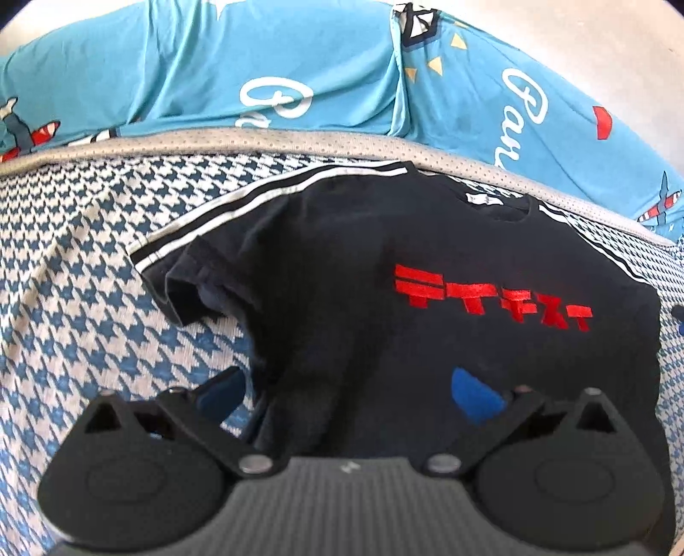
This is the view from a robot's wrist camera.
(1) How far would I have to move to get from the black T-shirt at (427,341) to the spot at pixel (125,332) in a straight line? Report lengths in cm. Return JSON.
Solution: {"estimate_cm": 19.3}
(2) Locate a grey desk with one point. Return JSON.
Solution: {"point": null}
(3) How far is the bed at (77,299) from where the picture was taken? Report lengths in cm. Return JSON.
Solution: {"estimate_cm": 16.4}
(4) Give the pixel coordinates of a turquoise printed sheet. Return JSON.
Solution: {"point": [213, 63]}
